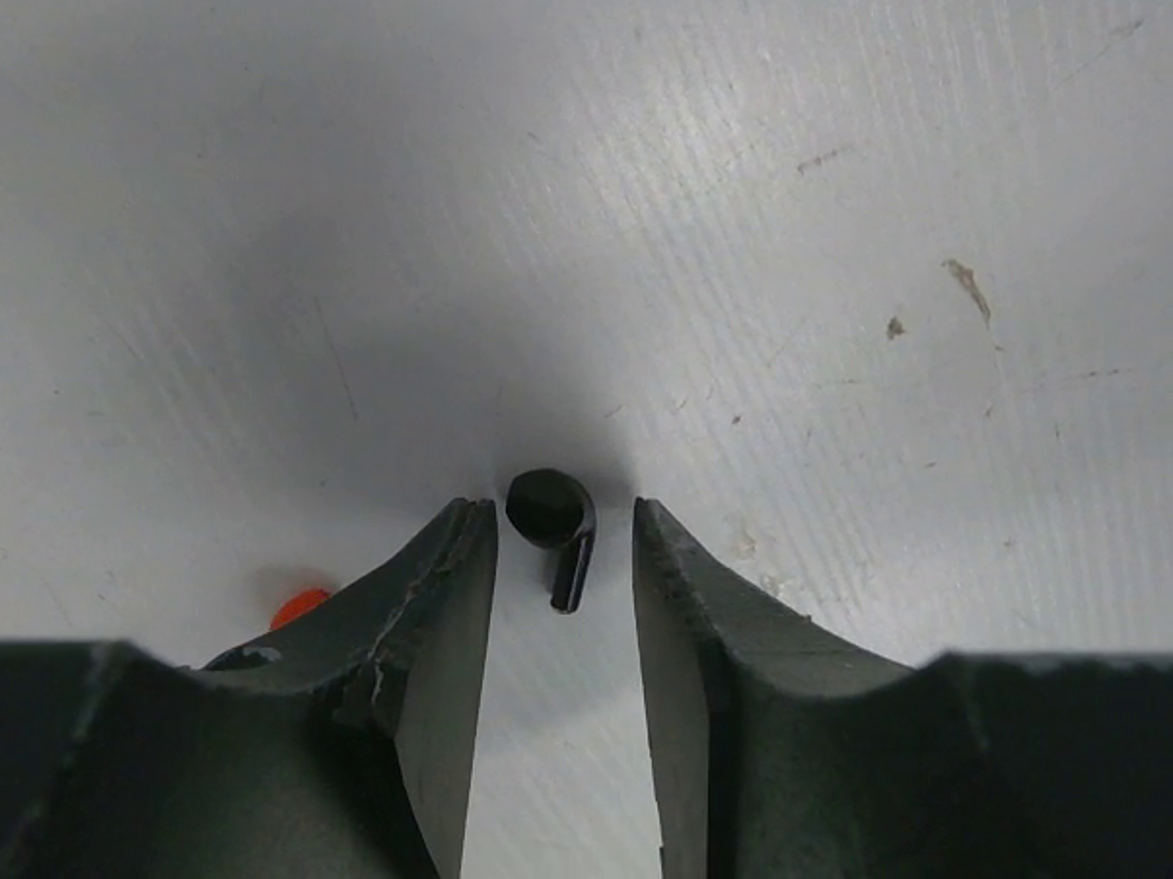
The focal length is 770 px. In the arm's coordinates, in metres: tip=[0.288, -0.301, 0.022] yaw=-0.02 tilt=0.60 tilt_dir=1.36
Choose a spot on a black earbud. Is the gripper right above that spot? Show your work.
Black earbud: at (551, 510)
Going straight down, the gripper lands at: (558, 507)
Error right in the picture ≈ -0.002 m
Error up in the picture ≈ 0.000 m
Picture right, in the arm's axes = (cos(yaw), sin(yaw)) = (cos(-0.02), sin(-0.02)) = (1.000, -0.020)
Picture up, in the arm's axes = (-sin(yaw), cos(yaw)) = (0.020, 1.000)
Move = error right · picture right + error up · picture up = -0.002 · (1.000, -0.020) + 0.000 · (0.020, 1.000) = (-0.002, 0.000) m
New position = tip + move = (0.288, -0.301) + (-0.002, 0.000) = (0.286, -0.301) m
Distance to move = √((-0.002)² + 0.000²) = 0.002 m
Lined up (within 0.02 m)? 0.002 < 0.02, so yes
